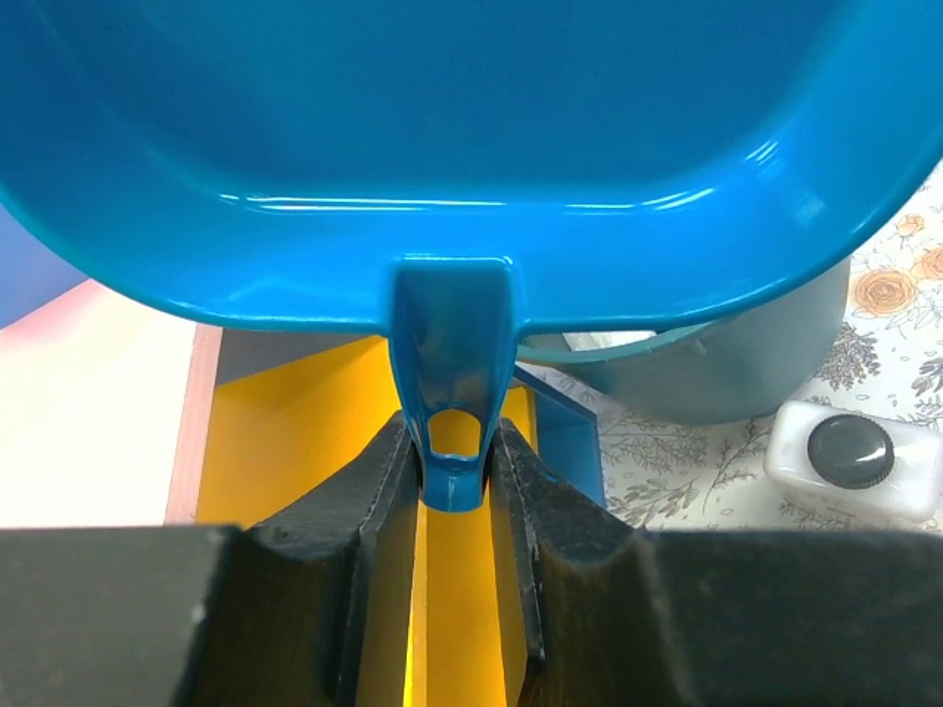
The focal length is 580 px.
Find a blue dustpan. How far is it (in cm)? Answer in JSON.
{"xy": [453, 180], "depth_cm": 10.1}
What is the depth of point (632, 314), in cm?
8.6
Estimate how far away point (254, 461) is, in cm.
36.7
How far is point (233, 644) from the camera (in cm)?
3.1
